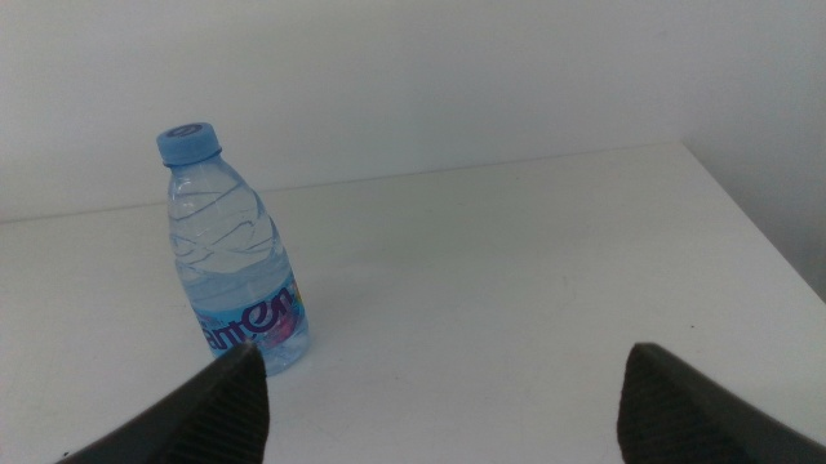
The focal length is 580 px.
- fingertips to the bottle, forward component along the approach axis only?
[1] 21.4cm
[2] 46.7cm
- [1] 21.4cm
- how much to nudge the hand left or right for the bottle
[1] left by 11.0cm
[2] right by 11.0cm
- [1] left by 11.0cm
